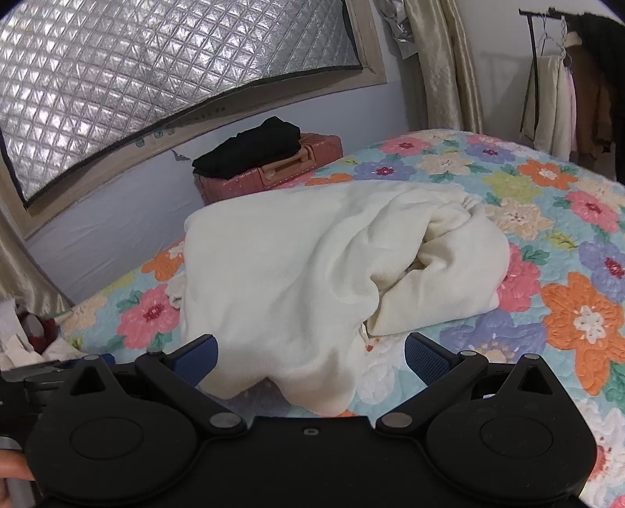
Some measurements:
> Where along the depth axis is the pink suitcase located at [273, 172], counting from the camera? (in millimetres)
approximately 755 millimetres
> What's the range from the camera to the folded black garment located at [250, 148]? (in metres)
approximately 0.748 metres
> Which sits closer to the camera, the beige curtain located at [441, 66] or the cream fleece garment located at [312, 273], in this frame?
the cream fleece garment
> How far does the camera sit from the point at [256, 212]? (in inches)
approximately 18.9 inches
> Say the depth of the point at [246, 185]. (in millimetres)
approximately 723 millimetres
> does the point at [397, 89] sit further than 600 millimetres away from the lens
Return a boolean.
true
